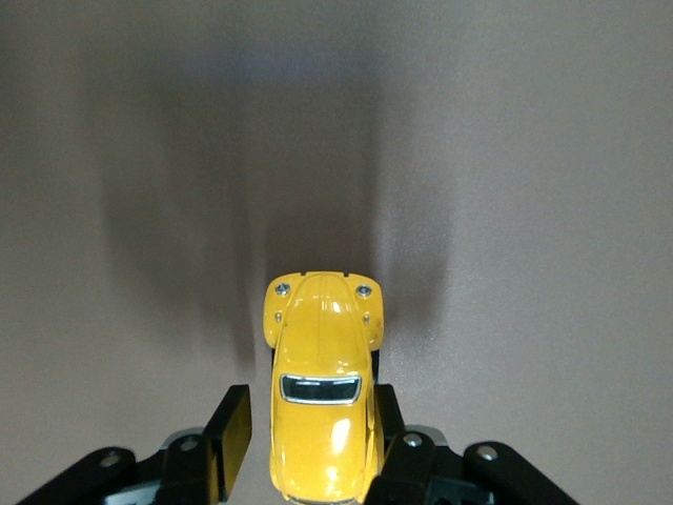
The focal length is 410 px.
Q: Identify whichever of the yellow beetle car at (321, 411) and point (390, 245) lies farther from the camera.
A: point (390, 245)
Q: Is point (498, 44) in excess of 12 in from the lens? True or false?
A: false
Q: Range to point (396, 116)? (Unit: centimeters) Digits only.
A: 15.8
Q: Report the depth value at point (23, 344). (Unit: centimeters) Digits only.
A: 18.0
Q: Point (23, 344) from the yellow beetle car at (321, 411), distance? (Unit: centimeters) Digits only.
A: 14.2
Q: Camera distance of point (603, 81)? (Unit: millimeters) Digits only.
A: 153
